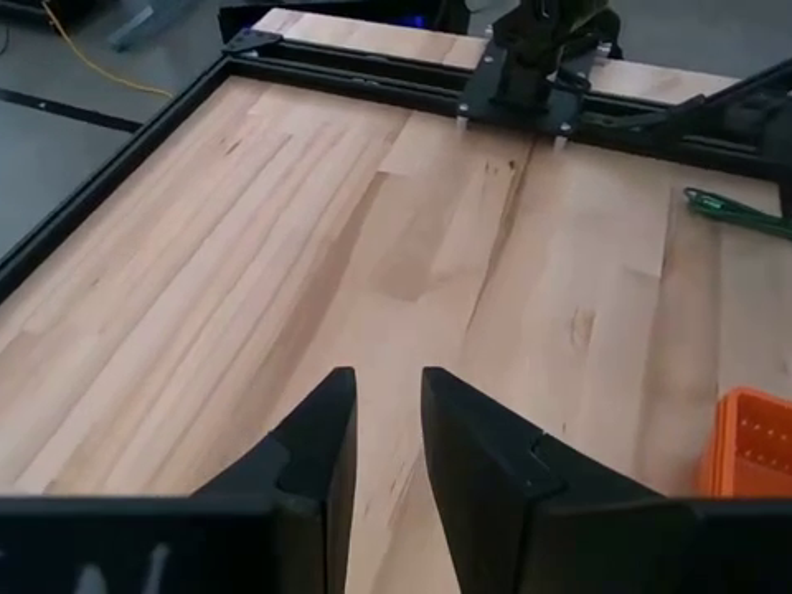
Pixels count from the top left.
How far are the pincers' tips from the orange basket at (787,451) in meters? 0.353 m
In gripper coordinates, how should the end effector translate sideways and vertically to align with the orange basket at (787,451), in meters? 0.266 m to the right; 0.144 m down
